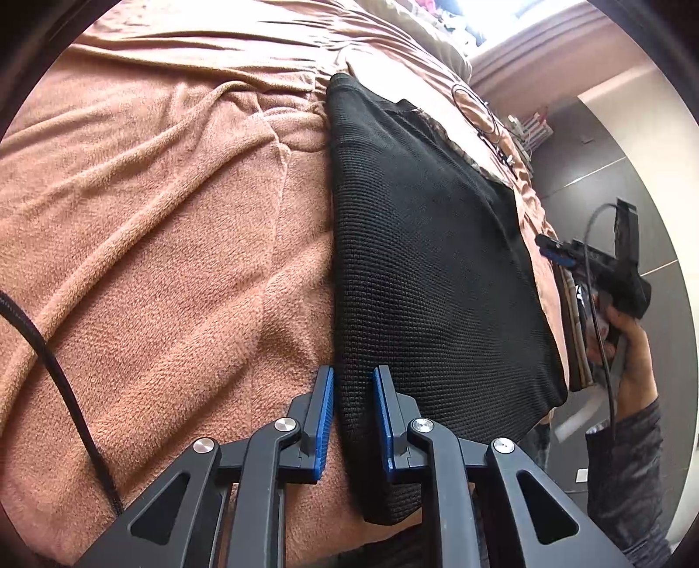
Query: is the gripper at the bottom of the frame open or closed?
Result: It's open, with a gap between the two fingers.
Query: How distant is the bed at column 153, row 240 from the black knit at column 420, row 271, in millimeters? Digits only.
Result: 138
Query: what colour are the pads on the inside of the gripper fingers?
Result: The finger pads are blue.
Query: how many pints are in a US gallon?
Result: There are 8 US pints in a US gallon.
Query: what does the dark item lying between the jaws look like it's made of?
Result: It looks like a textured, waffle-knit fabric.
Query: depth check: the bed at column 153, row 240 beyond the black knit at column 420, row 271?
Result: no
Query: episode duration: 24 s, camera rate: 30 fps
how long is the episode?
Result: The episode is 24 s long.
